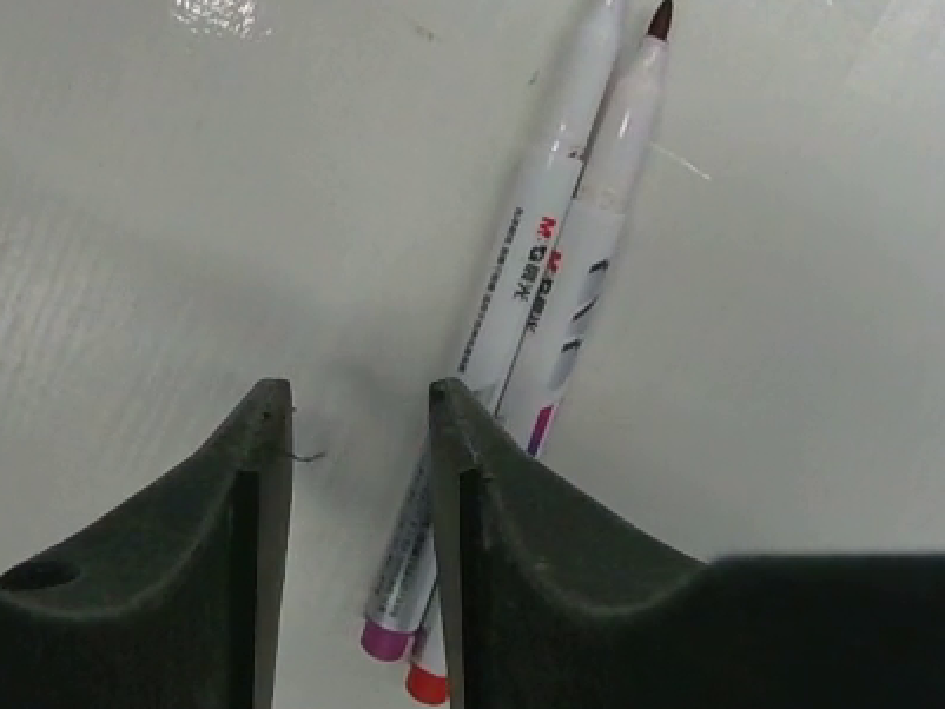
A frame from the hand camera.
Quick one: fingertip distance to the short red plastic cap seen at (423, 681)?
0.068 m
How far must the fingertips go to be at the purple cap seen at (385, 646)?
0.058 m
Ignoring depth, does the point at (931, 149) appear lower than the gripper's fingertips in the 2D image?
no
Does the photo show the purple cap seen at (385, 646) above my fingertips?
no
